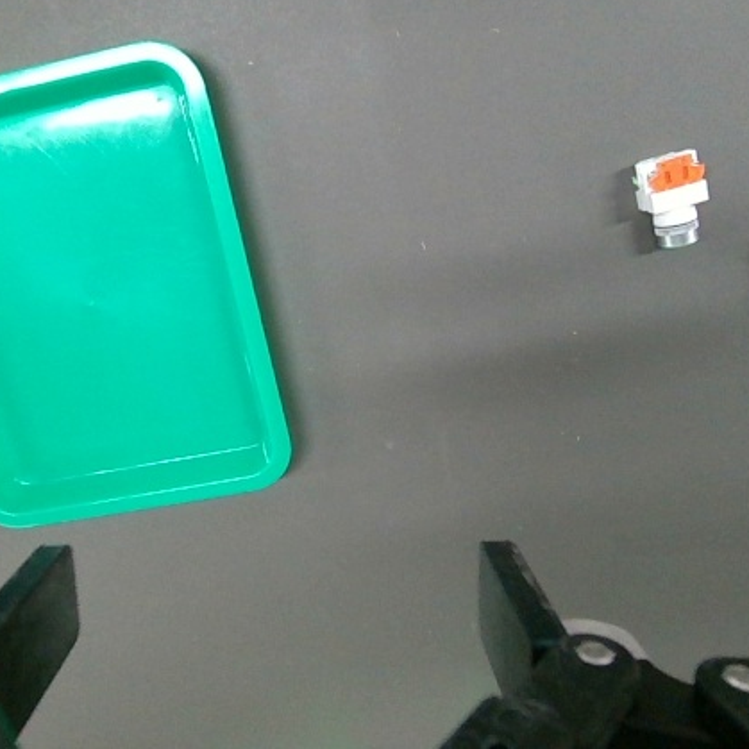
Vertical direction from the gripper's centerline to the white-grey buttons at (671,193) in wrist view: up
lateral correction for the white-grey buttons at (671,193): right
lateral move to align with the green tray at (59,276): 7.5 inches left
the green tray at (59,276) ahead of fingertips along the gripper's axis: 14.3 inches
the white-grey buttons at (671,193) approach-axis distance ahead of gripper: 12.1 inches
